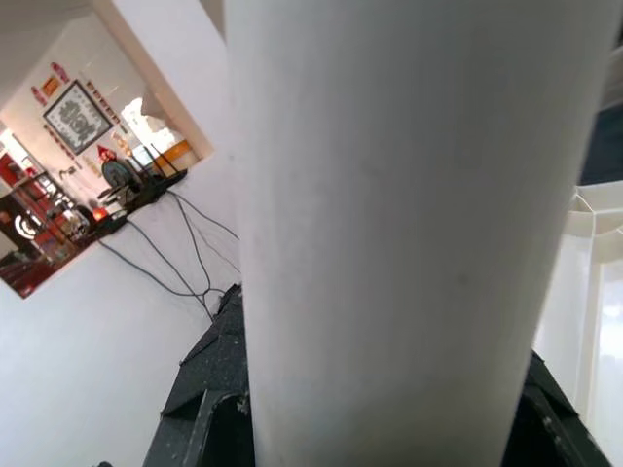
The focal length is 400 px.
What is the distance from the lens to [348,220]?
0.148 ft

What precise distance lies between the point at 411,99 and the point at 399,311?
0.083 ft

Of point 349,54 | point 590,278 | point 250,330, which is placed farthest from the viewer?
point 590,278

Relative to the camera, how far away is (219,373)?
0.066 metres

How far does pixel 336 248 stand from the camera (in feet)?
0.153

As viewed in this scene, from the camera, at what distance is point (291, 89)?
4.3cm

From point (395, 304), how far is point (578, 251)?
45.7 centimetres

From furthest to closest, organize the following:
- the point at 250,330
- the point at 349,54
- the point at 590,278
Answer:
the point at 590,278, the point at 250,330, the point at 349,54

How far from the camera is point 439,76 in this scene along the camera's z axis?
40 millimetres

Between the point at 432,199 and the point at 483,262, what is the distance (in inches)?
0.42

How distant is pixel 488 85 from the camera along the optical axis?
41mm

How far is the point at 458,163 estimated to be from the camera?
0.043 m

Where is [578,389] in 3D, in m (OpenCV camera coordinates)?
(0.201, 0.121, 0.297)

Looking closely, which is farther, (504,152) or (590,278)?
(590,278)

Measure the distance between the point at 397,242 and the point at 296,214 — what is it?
12 mm

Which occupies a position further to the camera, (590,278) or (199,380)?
(590,278)

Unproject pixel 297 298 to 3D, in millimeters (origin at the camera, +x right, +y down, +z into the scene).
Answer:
(-2, 9, 52)

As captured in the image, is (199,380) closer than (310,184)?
No

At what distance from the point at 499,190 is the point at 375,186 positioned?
0.047 ft

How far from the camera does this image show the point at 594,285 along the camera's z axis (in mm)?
372

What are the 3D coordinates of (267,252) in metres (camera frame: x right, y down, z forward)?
(-0.006, 0.003, 0.053)

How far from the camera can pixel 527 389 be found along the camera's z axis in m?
0.066
